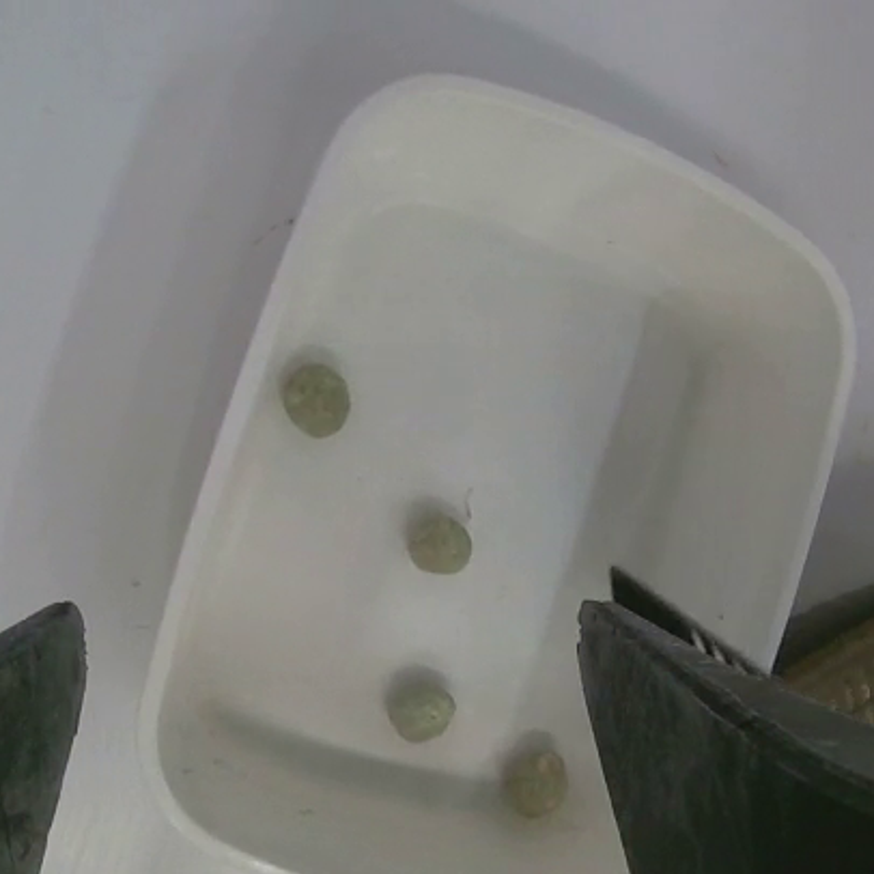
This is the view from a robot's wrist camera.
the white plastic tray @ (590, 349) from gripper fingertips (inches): 13.8
